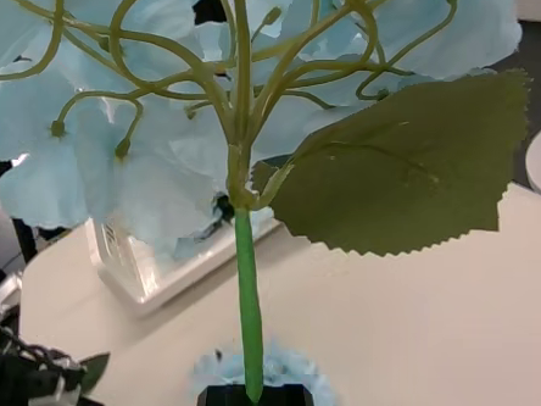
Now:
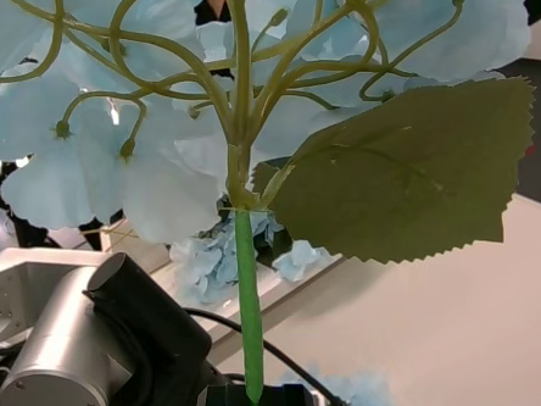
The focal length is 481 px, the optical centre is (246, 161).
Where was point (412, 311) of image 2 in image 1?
[347, 260]
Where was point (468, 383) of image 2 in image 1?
[383, 316]
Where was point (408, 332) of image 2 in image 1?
[342, 277]
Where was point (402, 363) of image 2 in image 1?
[334, 303]
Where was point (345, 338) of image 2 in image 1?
[291, 284]
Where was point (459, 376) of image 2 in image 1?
[377, 311]
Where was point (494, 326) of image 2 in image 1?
[409, 270]
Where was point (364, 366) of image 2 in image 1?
[304, 306]
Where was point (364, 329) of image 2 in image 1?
[307, 277]
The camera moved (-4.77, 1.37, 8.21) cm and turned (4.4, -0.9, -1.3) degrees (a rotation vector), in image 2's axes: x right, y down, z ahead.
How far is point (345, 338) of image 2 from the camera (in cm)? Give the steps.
Match in image 1: (291, 284)
Lens distortion: small
With the camera's turn undone = (291, 284) rotated by (-4.4, 0.9, 1.3) degrees = (296, 326)
Disparity in x = 296 - 345 = -49 px
Pixels from centre = 296 - 246 = 50 px
Depth = (focal length × move right - pixels from centre × move ahead) / disparity = (481 × (-4.77) - 50 × 8.21) / (-49) = (-2294.37 - 410.5) / (-49) = -2704.87 / (-49) = 55.2 cm
